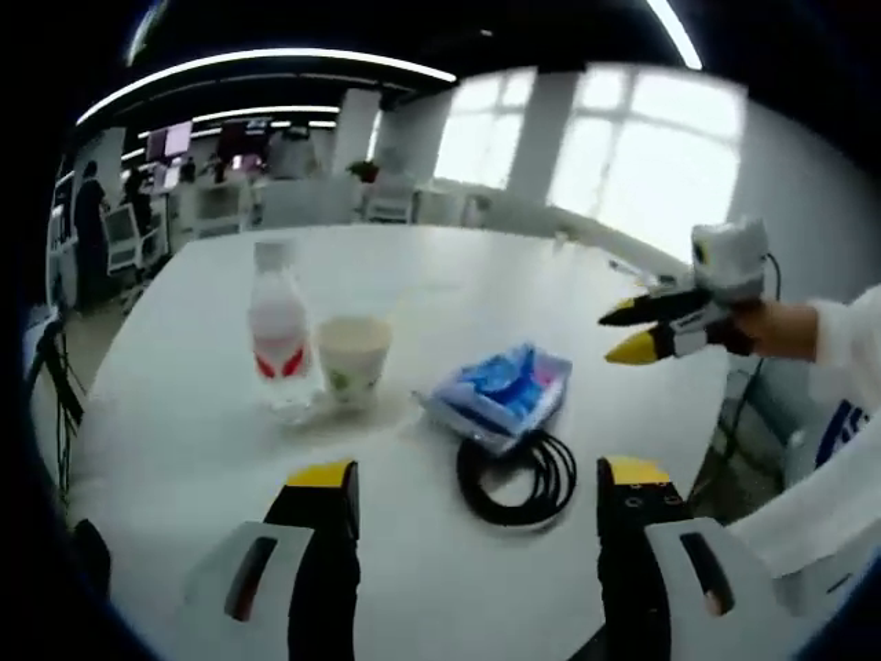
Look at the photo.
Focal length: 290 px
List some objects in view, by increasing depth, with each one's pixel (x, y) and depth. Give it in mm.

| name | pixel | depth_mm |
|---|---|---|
| clear plastic bottle | [278, 322] | 191 |
| blue plastic packet | [493, 402] | 254 |
| white paper cup | [353, 350] | 255 |
| black coiled cable | [554, 466] | 264 |
| green potted plant | [366, 171] | 2882 |
| white office chair | [390, 198] | 2908 |

